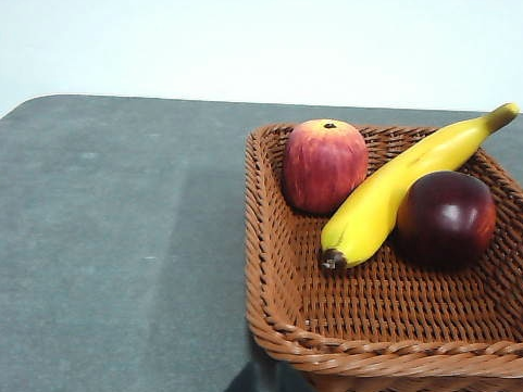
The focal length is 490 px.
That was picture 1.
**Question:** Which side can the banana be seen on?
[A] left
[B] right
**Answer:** [B] right

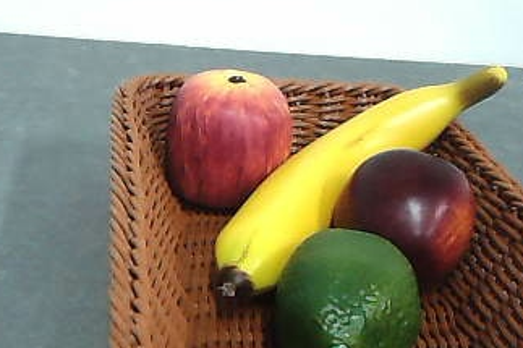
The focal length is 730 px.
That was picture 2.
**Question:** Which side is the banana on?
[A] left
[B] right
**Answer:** [B] right

